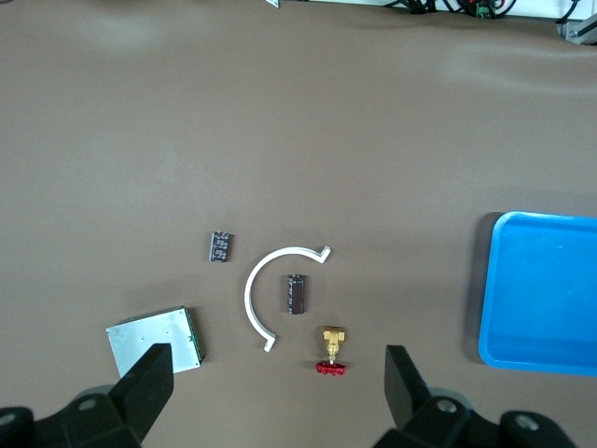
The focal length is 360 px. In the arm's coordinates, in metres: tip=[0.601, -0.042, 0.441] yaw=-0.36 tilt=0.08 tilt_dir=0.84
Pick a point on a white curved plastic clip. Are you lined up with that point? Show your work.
White curved plastic clip: at (289, 251)
Going straight down, the gripper lands at: (288, 261)
Gap right in the picture ≈ 0.003 m
Gap up in the picture ≈ 0.018 m
Picture right, in the arm's axes = (cos(yaw), sin(yaw)) = (cos(-0.36), sin(-0.36)) = (0.936, -0.352)
Picture up, in the arm's axes = (-sin(yaw), cos(yaw)) = (0.352, 0.936)
Move = gap right * picture right + gap up * picture up = 0.003 * (0.936, -0.352) + 0.018 * (0.352, 0.936) = (0.009, 0.016) m
Goal = tip + move = (0.601, -0.042) + (0.009, 0.016) = (0.610, -0.026) m
Distance to move = sqrt(0.009^2 + 0.016^2) = 0.018 m
Lined up (within 0.02 m)? 0.018 < 0.02, so yes
